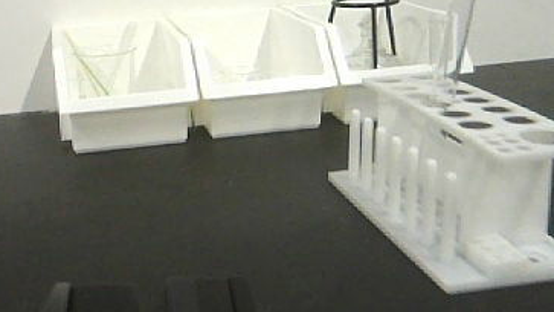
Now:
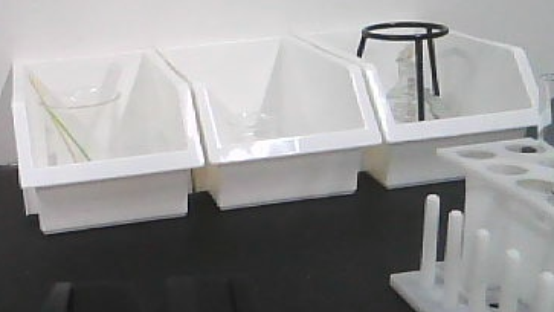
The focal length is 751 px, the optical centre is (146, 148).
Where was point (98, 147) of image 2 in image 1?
[118, 90]
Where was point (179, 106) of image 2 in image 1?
[180, 55]
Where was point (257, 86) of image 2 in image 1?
[250, 48]
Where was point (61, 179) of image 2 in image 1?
[90, 108]
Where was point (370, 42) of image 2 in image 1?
[338, 10]
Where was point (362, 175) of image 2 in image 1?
[327, 114]
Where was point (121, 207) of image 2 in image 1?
[135, 133]
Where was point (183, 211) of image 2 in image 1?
[183, 138]
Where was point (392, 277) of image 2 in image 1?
[330, 174]
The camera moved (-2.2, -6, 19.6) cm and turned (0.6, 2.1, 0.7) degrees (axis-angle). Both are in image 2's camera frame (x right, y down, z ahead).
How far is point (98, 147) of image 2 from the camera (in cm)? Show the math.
In image 1: (118, 90)
Lens distortion: small
Without the rotation = (118, 90) rotated by (-0.6, -2.1, -0.7) degrees = (90, 98)
Disparity in y = 98 − 147 = -49 px
Pixels from centre = 98 − 148 = -50 px
Depth = (focal length × move down − pixels from centre × move ahead) ÷ disparity = (751 × (-6) − (-50) × 19.6) ÷ (-49) = (-4506 − (-980)) ÷ (-49) = -3526 ÷ (-49) = 72.0 cm
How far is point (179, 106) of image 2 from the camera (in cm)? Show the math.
In image 1: (180, 55)
Lens distortion: small
Without the rotation = (180, 55) rotated by (-0.6, -2.1, -0.7) degrees = (151, 63)
Disparity in y = 63 − 106 = -43 px
Pixels from centre = 63 − 148 = -85 px
Depth = (focal length × move down − pixels from centre × move ahead) ÷ disparity = (751 × (-6) − (-85) × 19.6) ÷ (-43) = (-4506 − (-1666)) ÷ (-43) = -2840 ÷ (-43) = 66.0 cm
